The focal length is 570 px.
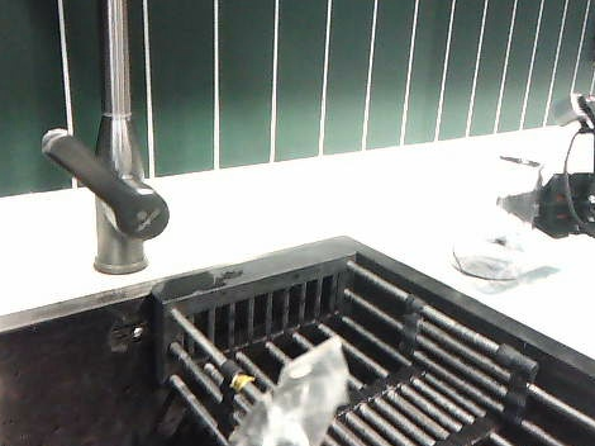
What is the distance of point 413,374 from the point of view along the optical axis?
0.513 metres

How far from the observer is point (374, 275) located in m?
0.567

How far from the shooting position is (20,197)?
54.5cm

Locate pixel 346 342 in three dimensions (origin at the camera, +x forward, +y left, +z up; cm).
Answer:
(56.1, -4.8, -11.6)

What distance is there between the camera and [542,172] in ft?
1.575

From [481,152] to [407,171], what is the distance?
172mm

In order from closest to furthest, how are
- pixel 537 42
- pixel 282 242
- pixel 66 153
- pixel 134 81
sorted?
pixel 66 153
pixel 134 81
pixel 282 242
pixel 537 42

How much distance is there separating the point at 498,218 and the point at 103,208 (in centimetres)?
34.2

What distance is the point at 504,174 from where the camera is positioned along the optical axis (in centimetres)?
48.7

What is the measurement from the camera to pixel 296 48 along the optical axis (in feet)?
2.220

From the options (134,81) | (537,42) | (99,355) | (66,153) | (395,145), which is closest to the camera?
(66,153)

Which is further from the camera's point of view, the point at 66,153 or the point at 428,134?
the point at 428,134

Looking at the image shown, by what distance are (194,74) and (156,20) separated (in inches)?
2.58

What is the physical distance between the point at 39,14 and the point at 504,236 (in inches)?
17.59

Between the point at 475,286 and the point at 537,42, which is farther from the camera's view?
the point at 537,42

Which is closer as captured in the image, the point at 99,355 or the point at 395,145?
the point at 99,355

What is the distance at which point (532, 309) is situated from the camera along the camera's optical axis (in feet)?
1.654

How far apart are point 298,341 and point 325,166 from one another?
266 millimetres

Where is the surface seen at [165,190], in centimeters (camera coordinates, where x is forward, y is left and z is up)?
(61.9, 14.1, 3.5)

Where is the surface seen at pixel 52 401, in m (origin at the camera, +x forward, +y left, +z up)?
(0.465, 0.190, -0.138)

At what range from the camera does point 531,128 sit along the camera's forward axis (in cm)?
103.4

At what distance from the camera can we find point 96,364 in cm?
47.9

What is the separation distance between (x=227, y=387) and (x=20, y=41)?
0.343 meters
